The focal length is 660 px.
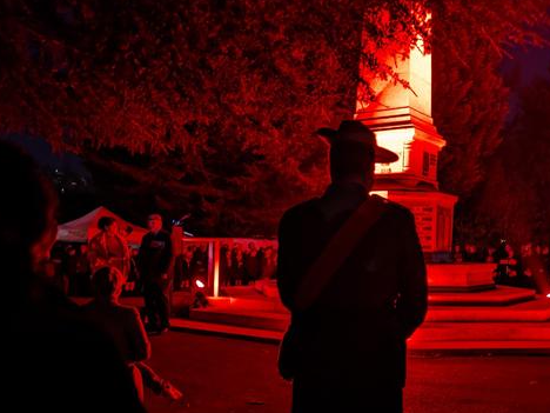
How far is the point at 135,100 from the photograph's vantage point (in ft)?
23.4

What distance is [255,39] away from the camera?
673 centimetres

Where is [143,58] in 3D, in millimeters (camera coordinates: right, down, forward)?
(-1245, -1408, 6317)

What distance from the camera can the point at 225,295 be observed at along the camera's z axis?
15828 mm

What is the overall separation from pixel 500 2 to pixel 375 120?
5591mm

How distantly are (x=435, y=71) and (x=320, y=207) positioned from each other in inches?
940

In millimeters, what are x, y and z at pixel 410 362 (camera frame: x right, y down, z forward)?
(1815, 2090, 8794)

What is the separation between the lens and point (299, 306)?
2.91 meters

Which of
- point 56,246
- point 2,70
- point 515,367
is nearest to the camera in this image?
point 2,70

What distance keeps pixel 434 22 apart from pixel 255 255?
15413mm

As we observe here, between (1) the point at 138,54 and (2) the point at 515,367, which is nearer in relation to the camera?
(1) the point at 138,54

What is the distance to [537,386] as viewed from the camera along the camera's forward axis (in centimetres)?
741

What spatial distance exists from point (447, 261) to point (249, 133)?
18.7 feet

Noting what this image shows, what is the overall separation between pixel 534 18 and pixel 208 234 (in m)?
21.7

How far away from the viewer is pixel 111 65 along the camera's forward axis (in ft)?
20.8

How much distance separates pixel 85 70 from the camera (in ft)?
21.4

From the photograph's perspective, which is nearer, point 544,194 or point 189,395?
point 189,395

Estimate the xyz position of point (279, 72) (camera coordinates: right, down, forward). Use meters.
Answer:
(0.05, -1.48, 7.31)

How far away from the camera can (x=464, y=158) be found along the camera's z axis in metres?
26.4

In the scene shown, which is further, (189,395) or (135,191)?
(135,191)

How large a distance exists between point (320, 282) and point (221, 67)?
4561mm

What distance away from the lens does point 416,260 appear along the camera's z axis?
2.87 metres

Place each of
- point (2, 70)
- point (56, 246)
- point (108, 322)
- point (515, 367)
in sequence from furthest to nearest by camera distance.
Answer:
point (56, 246)
point (515, 367)
point (2, 70)
point (108, 322)
